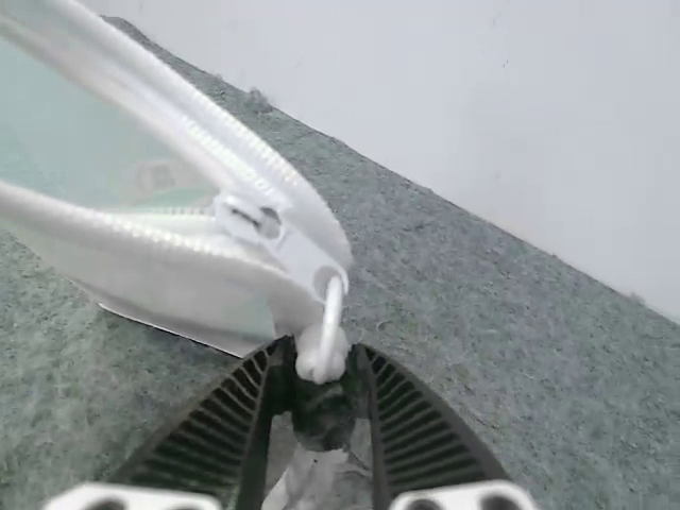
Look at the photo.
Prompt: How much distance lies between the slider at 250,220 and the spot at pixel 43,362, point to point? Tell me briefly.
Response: approx 20.3 centimeters

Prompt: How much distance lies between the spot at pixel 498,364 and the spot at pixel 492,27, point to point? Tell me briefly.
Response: approx 25.9 centimeters

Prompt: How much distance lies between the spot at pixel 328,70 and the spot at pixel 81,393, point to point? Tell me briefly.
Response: approx 36.7 centimeters

